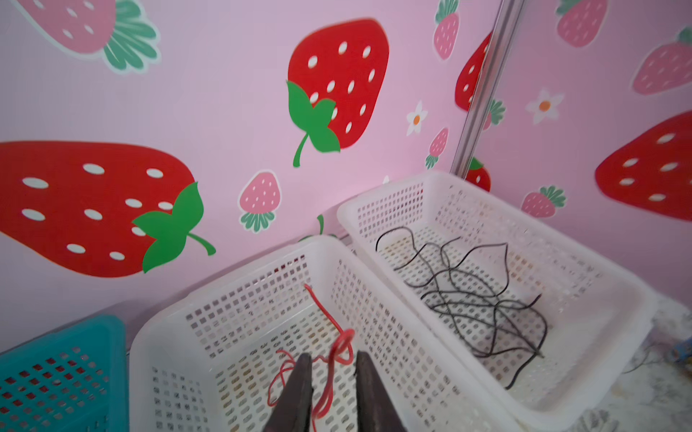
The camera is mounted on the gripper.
1. To push the outer white basket at (597, 303) off the farther of the photo's left and right edges, which side of it do I poke, left or right?
Right.
2. Looking at this photo directly, which side of the picture is the outer white basket at (597, 303) on, right or left?
Right.
